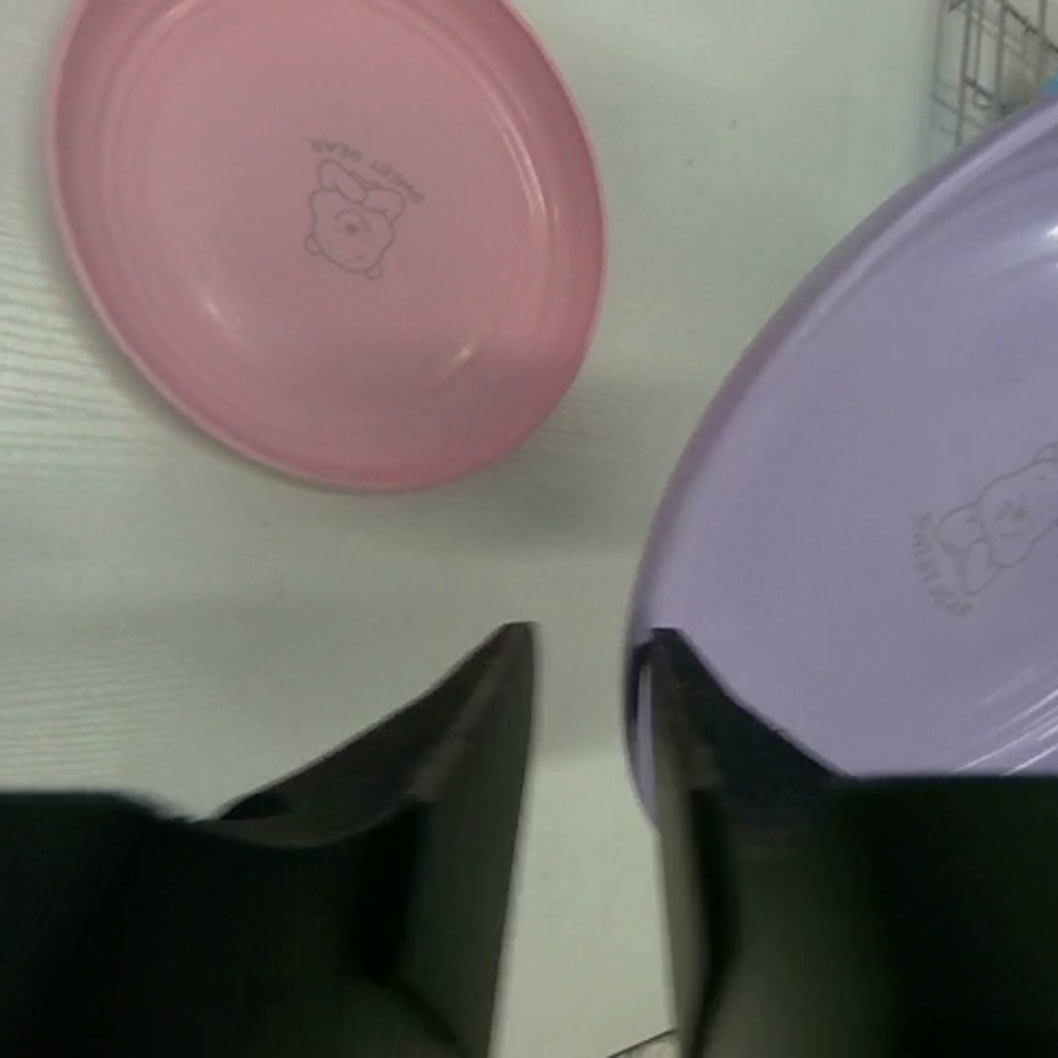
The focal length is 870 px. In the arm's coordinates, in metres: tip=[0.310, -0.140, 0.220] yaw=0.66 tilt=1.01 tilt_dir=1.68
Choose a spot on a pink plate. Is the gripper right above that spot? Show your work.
Pink plate: pixel (331, 208)
Spot straight below the gripper: (245, 558)
Gap right in the picture ≈ 0.032 m
Gap up in the picture ≈ 0.127 m
Picture right, in the arm's axes = (cos(yaw), sin(yaw)) = (cos(0.66), sin(0.66)) = (0.790, 0.613)
Picture up, in the arm's axes = (-sin(yaw), cos(yaw)) = (-0.613, 0.790)
Move = gap right × picture right + gap up × picture up = 0.032 × (0.790, 0.613) + 0.127 × (-0.613, 0.790) = (-0.053, 0.120) m
New position = tip + move = (0.310, -0.140) + (-0.053, 0.120) = (0.257, -0.020) m
Length of the move = √((-0.053)² + 0.120²) = 0.131 m
Lined up (within 0.02 m)? 0.131 ≥ 0.02, so no
